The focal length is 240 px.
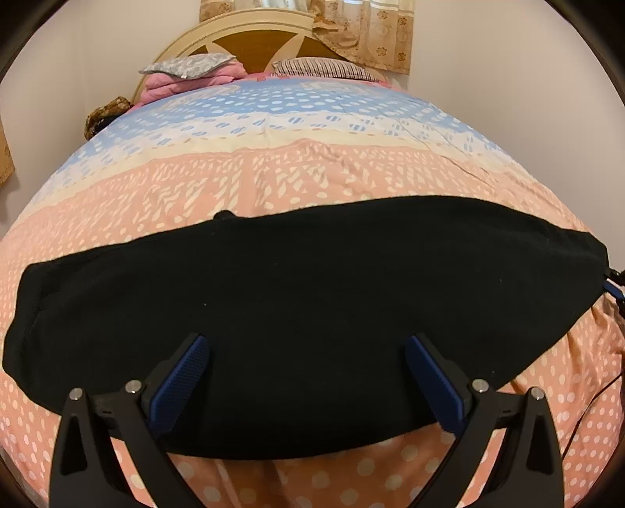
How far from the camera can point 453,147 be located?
39.3 cm

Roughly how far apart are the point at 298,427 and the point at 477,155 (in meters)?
0.58

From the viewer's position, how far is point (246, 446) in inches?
3.74

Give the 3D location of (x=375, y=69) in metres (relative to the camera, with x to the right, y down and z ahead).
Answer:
(0.507, -1.438, 1.261)

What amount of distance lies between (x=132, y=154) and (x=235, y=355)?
0.45 meters

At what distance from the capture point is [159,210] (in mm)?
220

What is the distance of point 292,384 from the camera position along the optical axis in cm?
11.1

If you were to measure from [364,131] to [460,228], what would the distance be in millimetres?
293

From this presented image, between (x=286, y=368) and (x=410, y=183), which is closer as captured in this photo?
(x=286, y=368)

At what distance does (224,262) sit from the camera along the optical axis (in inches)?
5.95

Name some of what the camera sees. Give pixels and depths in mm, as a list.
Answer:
- dotted bedspread (273,176): 254 mm

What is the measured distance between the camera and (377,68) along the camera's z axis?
49.30 inches

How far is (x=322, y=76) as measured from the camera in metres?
1.06

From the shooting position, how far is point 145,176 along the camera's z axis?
26.8cm

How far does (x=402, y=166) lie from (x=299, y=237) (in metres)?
0.21

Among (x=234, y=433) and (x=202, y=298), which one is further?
(x=202, y=298)

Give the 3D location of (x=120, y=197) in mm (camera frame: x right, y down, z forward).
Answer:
(-246, -91, 239)
